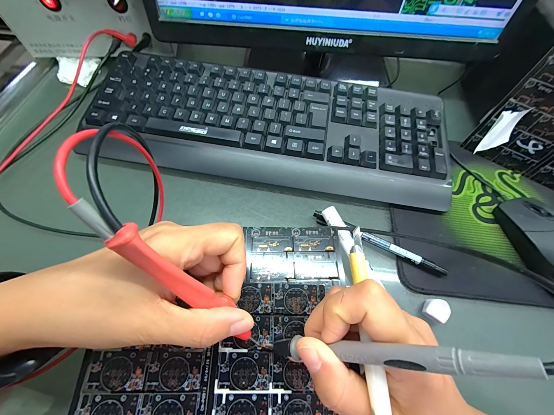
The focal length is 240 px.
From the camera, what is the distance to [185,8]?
11.32 inches

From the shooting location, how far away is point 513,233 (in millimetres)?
261

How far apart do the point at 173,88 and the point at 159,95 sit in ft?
0.063

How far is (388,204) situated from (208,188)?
211mm

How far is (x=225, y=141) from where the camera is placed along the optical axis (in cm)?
28.5

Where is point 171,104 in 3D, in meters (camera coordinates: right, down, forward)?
(-0.130, -0.127, 0.297)

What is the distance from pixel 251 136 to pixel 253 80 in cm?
8.6

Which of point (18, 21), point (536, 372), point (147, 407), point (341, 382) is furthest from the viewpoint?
point (18, 21)

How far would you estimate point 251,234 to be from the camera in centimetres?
22.3

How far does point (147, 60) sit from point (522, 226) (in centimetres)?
48.2

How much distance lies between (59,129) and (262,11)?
0.296m

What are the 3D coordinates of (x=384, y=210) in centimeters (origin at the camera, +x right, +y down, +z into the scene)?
(12.5, 0.3, 28.2)

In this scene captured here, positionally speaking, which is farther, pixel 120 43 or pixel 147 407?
pixel 120 43

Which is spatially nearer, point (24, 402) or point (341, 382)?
point (341, 382)

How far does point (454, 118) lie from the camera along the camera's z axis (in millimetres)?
366

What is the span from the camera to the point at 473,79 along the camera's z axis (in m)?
0.369

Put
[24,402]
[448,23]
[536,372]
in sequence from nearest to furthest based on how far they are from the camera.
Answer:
[536,372], [24,402], [448,23]

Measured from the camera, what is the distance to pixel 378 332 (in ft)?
0.385

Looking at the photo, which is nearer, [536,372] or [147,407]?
[536,372]

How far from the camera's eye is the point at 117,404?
6.14 inches

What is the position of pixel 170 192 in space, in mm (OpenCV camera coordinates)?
(-122, -17, 278)

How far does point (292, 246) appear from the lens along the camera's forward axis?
21.9 cm
